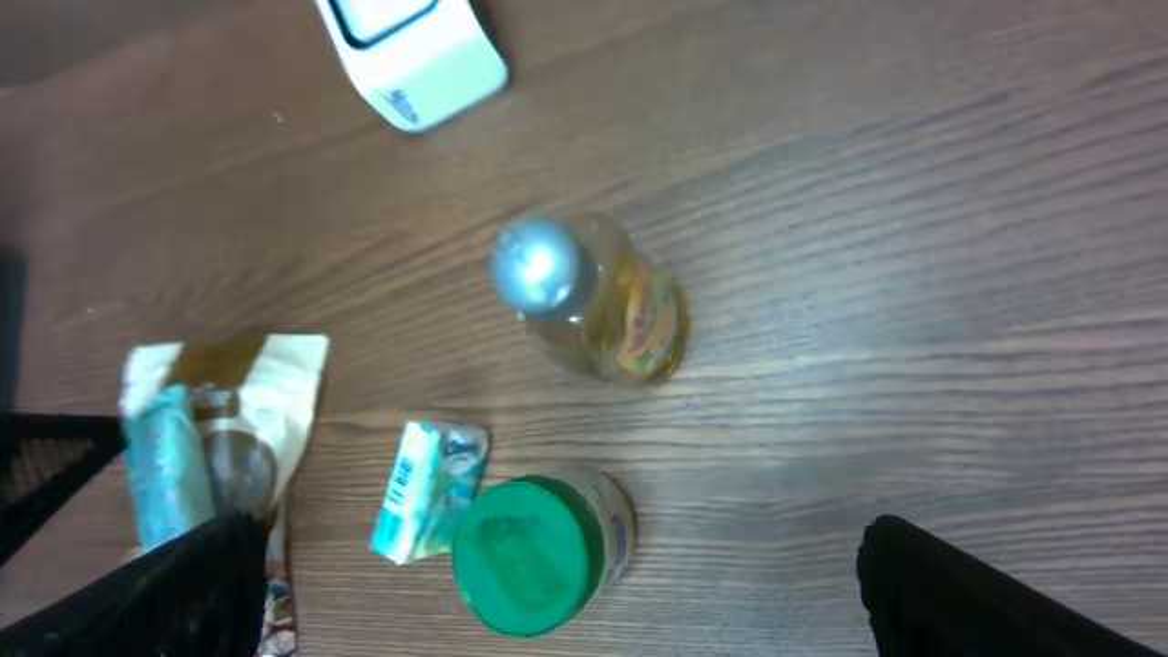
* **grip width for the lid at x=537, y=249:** 2.7cm
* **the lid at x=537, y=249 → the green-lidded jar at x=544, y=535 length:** 13.4cm
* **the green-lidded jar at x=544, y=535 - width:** 6.1cm
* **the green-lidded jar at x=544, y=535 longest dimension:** 9.4cm
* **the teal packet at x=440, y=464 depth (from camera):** 31.9cm
